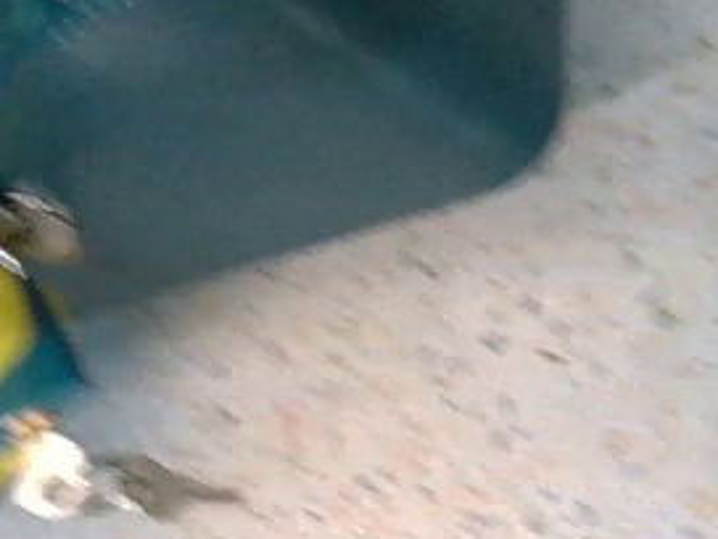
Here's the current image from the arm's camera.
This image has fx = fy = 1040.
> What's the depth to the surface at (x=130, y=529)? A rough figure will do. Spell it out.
twenty-six centimetres
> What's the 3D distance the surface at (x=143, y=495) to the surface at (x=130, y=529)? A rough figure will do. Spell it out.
one centimetre
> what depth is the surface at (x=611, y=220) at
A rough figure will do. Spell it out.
nineteen centimetres
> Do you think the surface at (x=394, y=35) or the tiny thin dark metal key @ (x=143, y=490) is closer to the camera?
the surface at (x=394, y=35)
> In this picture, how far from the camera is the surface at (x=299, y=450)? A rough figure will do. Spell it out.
twenty-three centimetres
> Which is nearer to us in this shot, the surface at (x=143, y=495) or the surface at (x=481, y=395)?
the surface at (x=481, y=395)
